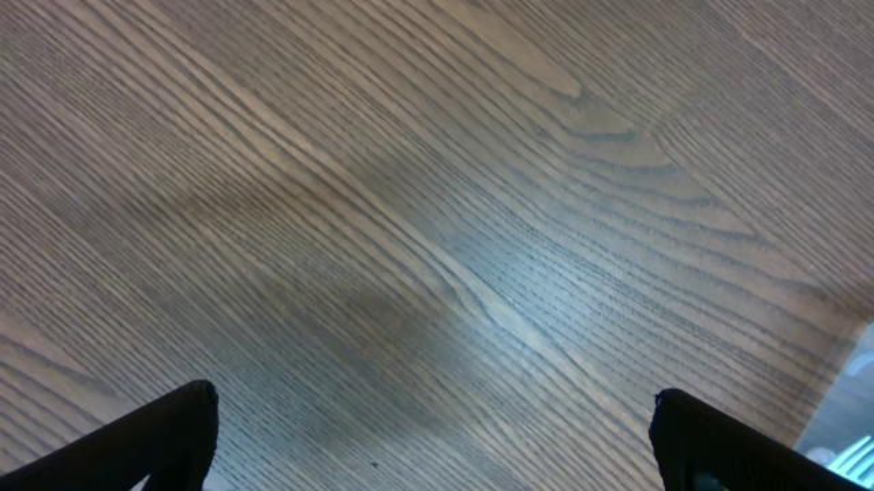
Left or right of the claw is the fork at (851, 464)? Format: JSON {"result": "right"}
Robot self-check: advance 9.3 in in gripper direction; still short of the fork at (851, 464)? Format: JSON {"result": false}
